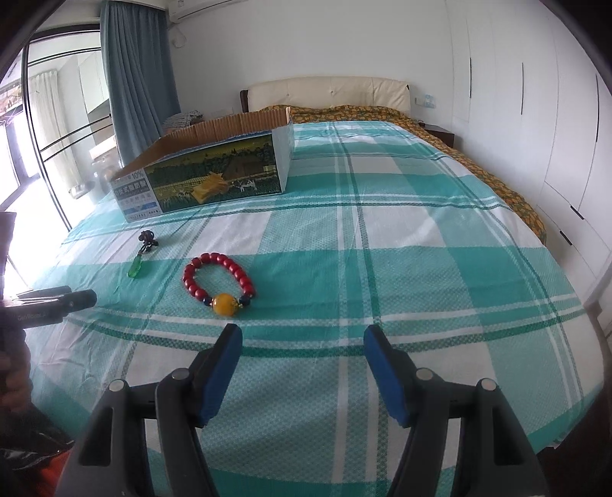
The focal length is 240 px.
**Question:** the spot at 358,460 further from lens than the spot at 283,216
Write 1 for yes and 0 for no.
**Answer:** 0

**Question:** the spot at 110,366 further from lens than the spot at 237,201
Write 1 for yes and 0 for no.
**Answer:** 0

**Question:** the spot at 302,205 further from lens than the spot at 340,457
Write 1 for yes and 0 for no.
**Answer:** 1

**Question:** Could you tell me how far apart the spot at 170,203 and the spot at 237,201 really are (mm)? Roughly is fine. Tell me briefly.
**Answer:** From the spot at 170,203 to the spot at 237,201 it is 105mm.

**Question:** Has the spot at 170,203 got more than 390mm of space between it and the camera? Write 1 for yes and 0 for no.
**Answer:** 0

**Question:** how far is the spot at 358,460 from the spot at 340,457 in real life
Answer in mm. Roughly is fine. Tell me briefly.
**Answer:** Straight-line distance, the spot at 340,457 to the spot at 358,460: 9mm.

**Question:** How far would I have to move to get from the spot at 110,366 to the spot at 302,205 in a straight line (mm)? Roughly is fine. Tell me briefly.
**Answer:** The actual distance between the spot at 110,366 and the spot at 302,205 is close to 252mm.

